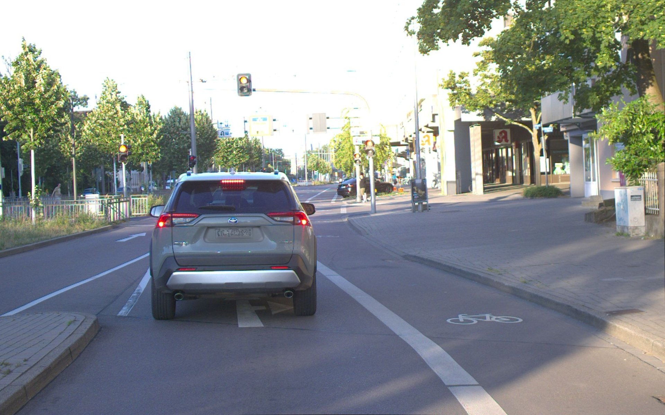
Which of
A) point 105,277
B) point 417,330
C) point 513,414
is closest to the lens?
point 513,414

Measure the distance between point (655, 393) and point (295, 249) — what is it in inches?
189

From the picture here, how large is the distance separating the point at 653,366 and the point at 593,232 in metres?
16.5

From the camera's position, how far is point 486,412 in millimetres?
7946

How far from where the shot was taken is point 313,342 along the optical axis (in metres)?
11.4

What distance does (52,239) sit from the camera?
3087 centimetres

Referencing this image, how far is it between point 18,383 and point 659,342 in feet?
17.6

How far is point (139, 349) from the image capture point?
436 inches

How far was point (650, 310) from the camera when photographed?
12172 mm

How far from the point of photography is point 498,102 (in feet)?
211

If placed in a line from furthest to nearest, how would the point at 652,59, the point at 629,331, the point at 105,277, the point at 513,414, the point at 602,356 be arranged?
1. the point at 652,59
2. the point at 105,277
3. the point at 629,331
4. the point at 602,356
5. the point at 513,414

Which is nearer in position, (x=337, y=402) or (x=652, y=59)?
(x=337, y=402)

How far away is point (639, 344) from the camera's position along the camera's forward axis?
10721 mm

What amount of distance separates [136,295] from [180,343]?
16.9 feet

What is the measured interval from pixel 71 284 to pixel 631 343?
10.3 meters

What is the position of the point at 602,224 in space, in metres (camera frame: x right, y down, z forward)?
(6.42, 0.50, 27.99)

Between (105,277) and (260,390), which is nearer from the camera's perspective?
(260,390)

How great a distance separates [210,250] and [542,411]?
205 inches

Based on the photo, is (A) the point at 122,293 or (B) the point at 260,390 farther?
(A) the point at 122,293

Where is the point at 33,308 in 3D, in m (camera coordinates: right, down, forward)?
(-3.78, 1.33, 15.10)

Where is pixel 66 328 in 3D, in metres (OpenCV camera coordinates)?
(-2.63, 1.24, 11.84)

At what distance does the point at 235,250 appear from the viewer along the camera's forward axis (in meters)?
12.4

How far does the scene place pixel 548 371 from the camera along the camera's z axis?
31.6 ft
